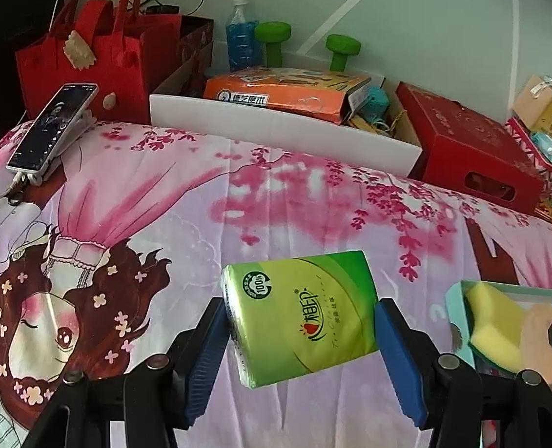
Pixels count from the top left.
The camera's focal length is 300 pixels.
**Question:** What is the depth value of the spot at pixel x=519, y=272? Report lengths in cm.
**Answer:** 31.6 cm.

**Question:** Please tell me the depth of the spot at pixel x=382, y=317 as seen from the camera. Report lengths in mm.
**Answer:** 106 mm.

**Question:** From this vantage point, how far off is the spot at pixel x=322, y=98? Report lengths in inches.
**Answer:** 15.0 in.

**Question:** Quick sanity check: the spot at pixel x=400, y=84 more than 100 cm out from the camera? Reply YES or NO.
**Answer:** NO.

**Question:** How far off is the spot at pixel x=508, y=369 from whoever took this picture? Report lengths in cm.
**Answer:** 18.0 cm.

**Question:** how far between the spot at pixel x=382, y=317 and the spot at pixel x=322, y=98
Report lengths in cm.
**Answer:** 34.4 cm.

